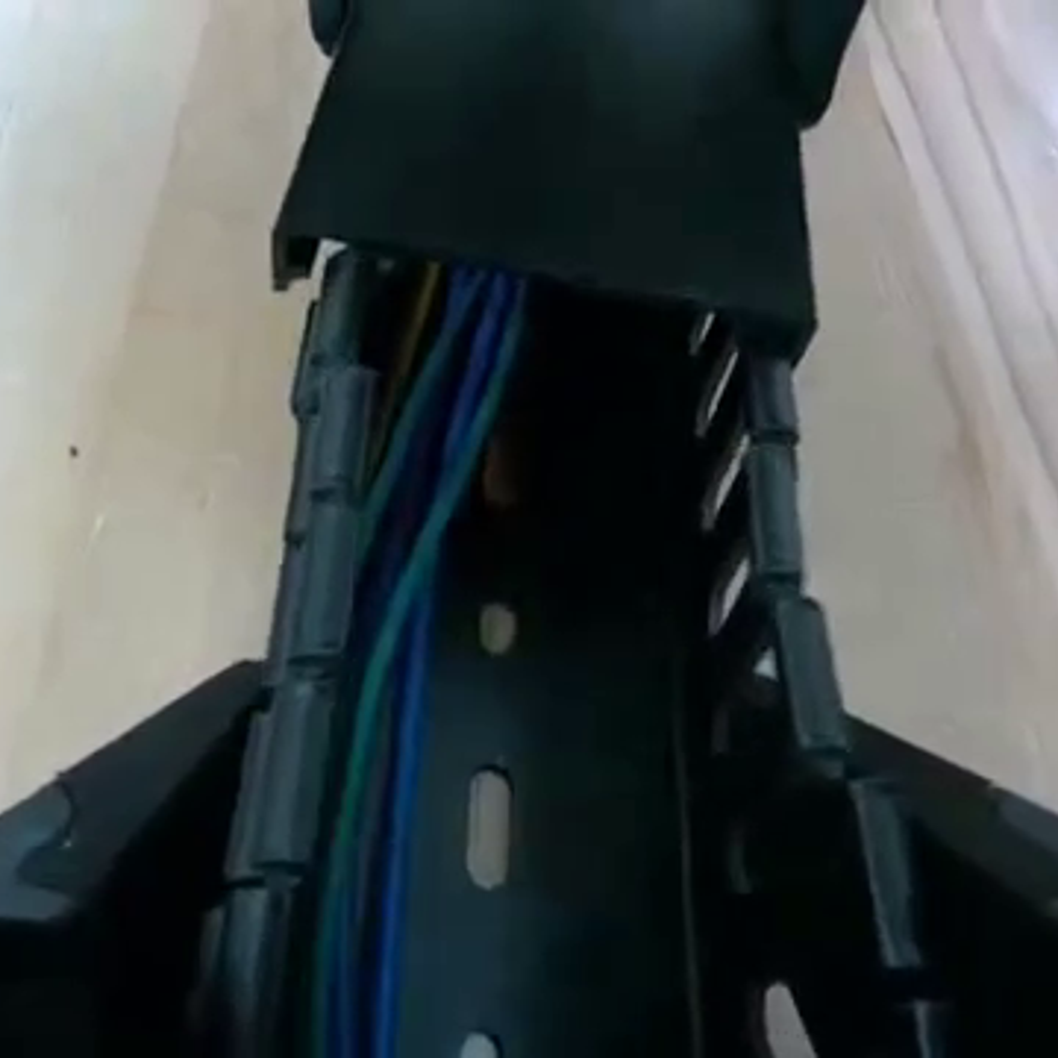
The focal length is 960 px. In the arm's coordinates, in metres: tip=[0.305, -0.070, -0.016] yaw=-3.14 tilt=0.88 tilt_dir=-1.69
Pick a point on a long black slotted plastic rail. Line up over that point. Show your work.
Long black slotted plastic rail: pixel (548, 733)
Where the gripper would land: (495, 702)
Gap right in the picture ≈ 0.005 m
Gap up in the picture ≈ -0.004 m
Picture right, in the arm's axes = (cos(yaw), sin(yaw)) = (cos(-3.14), sin(-3.14)) = (-1.000, -0.002)
Picture up, in the arm's axes = (-sin(yaw), cos(yaw)) = (0.002, -1.000)
Move = gap right · picture right + gap up · picture up = 0.005 · (-1.000, -0.002) + (-0.004) · (0.002, -1.000) = (-0.005, 0.004) m
New position = tip + move = (0.305, -0.070) + (-0.005, 0.004) = (0.300, -0.066) m
Length of the move = √((-0.005)² + 0.004²) = 0.006 m
Lined up before moving (within 0.02 m)? 0.006 < 0.02, so yes
